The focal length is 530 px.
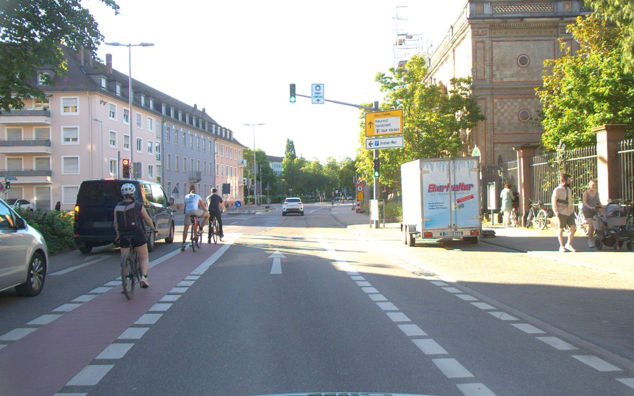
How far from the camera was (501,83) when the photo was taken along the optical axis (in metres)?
26.9

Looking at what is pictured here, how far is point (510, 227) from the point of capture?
21.7 m

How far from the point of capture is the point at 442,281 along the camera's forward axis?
10.4 m

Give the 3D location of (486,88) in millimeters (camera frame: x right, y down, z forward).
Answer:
(8252, -5101, 26761)

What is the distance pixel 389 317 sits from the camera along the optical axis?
280 inches

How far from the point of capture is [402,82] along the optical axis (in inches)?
1129

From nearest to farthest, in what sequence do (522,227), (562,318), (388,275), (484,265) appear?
(562,318) < (388,275) < (484,265) < (522,227)

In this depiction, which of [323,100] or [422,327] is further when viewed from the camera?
[323,100]

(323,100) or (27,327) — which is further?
(323,100)

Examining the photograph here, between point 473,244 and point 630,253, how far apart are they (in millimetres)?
4860

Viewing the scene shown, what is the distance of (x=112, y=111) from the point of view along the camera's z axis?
5375 centimetres

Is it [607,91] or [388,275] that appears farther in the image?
[607,91]

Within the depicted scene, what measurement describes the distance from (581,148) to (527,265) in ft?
28.8

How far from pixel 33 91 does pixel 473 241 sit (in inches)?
501

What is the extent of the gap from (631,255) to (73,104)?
164 feet

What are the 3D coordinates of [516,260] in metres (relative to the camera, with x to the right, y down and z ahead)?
(4.65, 1.50, 12.73)

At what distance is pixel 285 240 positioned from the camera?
65.2 feet

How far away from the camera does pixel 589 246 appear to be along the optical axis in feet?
46.1

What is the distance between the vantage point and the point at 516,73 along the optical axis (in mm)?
26929

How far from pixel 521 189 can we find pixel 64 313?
18.5m

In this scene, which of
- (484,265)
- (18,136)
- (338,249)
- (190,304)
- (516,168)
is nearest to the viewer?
(190,304)

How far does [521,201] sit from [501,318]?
51.4 ft

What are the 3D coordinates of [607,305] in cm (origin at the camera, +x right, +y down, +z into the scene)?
(407, 151, 762)
